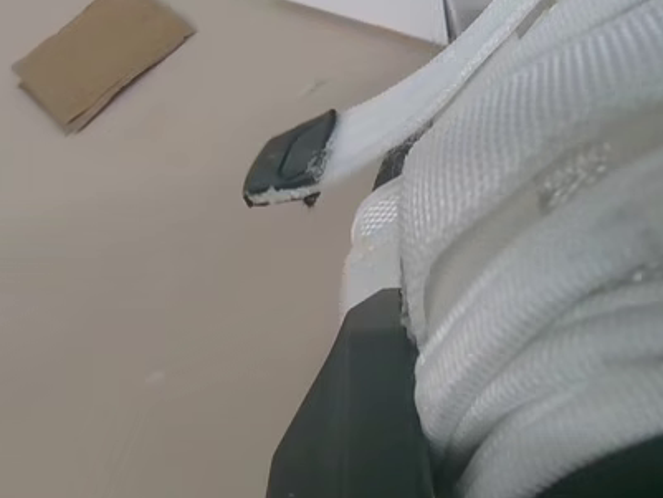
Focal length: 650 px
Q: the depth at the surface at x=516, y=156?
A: 0.06 m.
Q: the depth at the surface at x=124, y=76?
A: 0.28 m.
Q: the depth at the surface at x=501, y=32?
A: 0.09 m.
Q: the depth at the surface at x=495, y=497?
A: 0.06 m.
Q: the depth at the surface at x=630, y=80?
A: 0.06 m.
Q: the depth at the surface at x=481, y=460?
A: 0.06 m.
